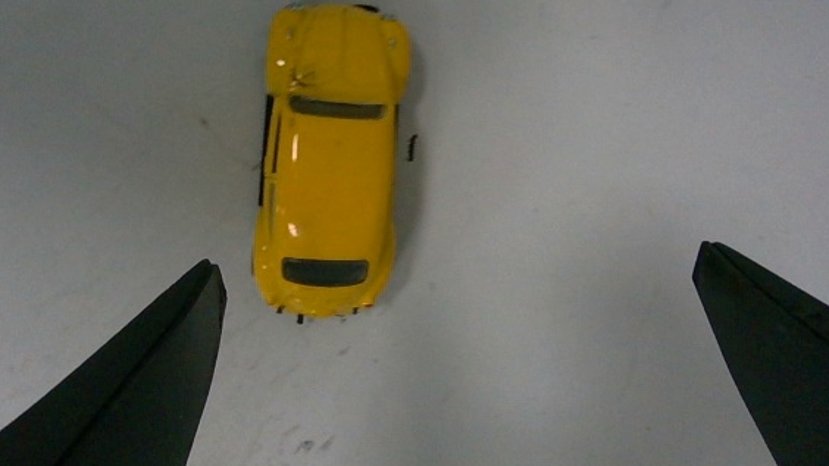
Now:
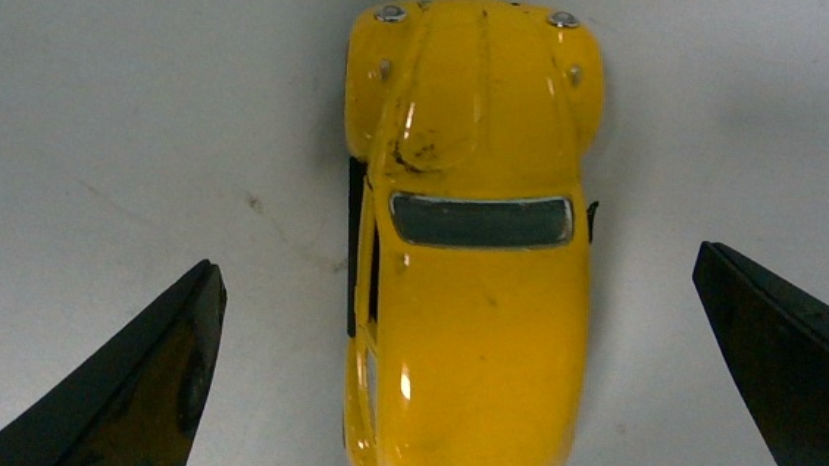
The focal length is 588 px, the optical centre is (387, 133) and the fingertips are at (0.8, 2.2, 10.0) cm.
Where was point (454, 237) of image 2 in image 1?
[322, 113]
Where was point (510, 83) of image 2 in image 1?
[356, 42]
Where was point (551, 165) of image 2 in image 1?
[376, 84]
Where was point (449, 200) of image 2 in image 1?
[320, 100]
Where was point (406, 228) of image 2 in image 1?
[294, 111]
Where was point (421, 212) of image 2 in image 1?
[304, 104]
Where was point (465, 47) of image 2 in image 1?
[334, 24]
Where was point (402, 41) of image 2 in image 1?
[300, 20]
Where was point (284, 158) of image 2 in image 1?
[226, 95]
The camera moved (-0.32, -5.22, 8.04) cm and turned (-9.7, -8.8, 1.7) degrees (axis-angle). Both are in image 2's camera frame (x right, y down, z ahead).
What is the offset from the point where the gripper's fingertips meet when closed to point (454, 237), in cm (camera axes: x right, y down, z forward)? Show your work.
Same point in image 1: (322, 113)
Lens distortion: small
With the camera's turn undone = (322, 113) rotated by (9.7, 8.8, -1.7) degrees = (410, 13)
Disparity in y = 13 − 237 = -224 px
Pixels from centre = 13 − 133 = -120 px
Depth = (focal length × move down − pixels from centre × move ahead) / disparity = (588 × (-5.22) − (-120) × 8.04) / (-224) = (-3069.36 − (-964.8)) / (-224) = -2104.56 / (-224) = 9.4 cm
Right of the camera = (x − centre x) × depth / focal length = (454 − 387) × 9.4 / 588 = 1.1 cm
Down from the camera = (y − centre y) × depth / focal length = (237 − 133) × 9.4 / 588 = 1.7 cm
Offset = (right, down, depth) − fingertips = (1.1, 1.7, 9.4) − (0.8, 2.2, 10.0) = (0.3, -0.5, -0.6) cm
If I closed now, would that point be between the fingertips? yes
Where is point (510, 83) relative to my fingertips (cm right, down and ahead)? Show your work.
Same point in image 1: (356, 42)
Lens distortion: small
With the camera's turn undone = (356, 42) rotated by (9.7, 8.8, -1.7) degrees = (443, -65)
Disparity in y = -65 − 83 = -148 px
Pixels from centre = -65 − 133 = -198 px
Depth = (focal length × move down − pixels from centre × move ahead) / disparity = (588 × (-5.22) − (-198) × 8.04) / (-148) = (-3069.36 − (-1591.92)) / (-148) = -1477.44 / (-148) = 10.0 cm
Right of the camera = (x − centre x) × depth / focal length = (510 − 387) × 10.0 / 588 = 2.1 cm
Down from the camera = (y − centre y) × depth / focal length = (83 − 133) × 10.0 / 588 = -0.9 cm
Offset = (right, down, depth) − fingertips = (2.1, -0.9, 10.0) − (0.8, 2.2, 10.0) = (1.3, -3.1, 0.0) cm
If I closed now, would that point be between the fingertips? no
